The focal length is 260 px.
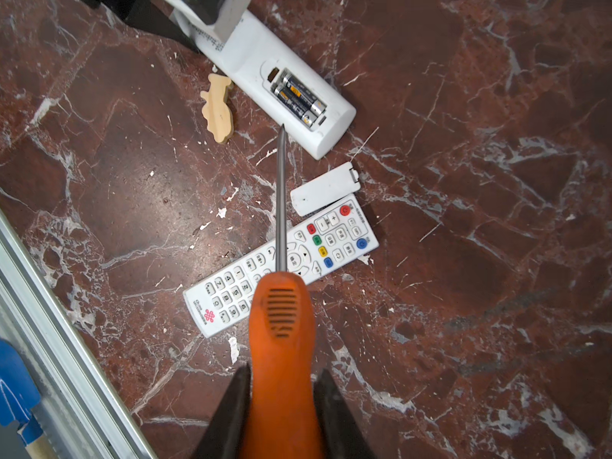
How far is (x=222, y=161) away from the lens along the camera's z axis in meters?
0.245

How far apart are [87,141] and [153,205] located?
9.8 cm

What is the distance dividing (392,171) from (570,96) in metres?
0.141

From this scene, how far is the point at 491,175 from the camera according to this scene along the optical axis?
237mm

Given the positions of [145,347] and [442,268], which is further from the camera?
[145,347]

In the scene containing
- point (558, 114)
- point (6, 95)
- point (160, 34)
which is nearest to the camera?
point (160, 34)

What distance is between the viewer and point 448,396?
10.03 inches

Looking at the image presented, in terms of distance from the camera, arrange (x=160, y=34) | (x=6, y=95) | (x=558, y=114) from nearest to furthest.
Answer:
(x=160, y=34) < (x=558, y=114) < (x=6, y=95)

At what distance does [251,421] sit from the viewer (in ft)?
0.227

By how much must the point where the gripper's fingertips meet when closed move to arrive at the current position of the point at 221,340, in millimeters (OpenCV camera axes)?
(-78, 58, 168)

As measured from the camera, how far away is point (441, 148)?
9.31 inches

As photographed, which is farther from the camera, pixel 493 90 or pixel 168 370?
pixel 168 370

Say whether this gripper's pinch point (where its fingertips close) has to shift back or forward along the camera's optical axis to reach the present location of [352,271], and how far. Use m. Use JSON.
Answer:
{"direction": "forward", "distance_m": 0.156}

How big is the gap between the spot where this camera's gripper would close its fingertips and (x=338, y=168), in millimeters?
174

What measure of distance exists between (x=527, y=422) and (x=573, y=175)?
20.4 centimetres

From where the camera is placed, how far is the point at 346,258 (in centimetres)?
23.1

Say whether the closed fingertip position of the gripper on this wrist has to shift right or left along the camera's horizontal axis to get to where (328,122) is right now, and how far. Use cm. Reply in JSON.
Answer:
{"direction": "right", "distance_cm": 2.9}

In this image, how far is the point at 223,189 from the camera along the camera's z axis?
0.248 metres

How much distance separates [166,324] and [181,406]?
0.288 feet

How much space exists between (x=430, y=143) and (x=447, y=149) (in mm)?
15

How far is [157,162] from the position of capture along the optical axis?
249 millimetres

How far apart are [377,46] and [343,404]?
0.254 m

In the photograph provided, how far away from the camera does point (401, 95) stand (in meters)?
0.234

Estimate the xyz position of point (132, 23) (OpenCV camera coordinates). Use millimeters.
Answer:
(-120, -134, 169)

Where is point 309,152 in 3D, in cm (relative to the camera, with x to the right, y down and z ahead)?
(0.1, -6.3, 22.7)

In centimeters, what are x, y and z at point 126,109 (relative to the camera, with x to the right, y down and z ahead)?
(-18.3, -11.4, 24.6)

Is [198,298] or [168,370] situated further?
[168,370]
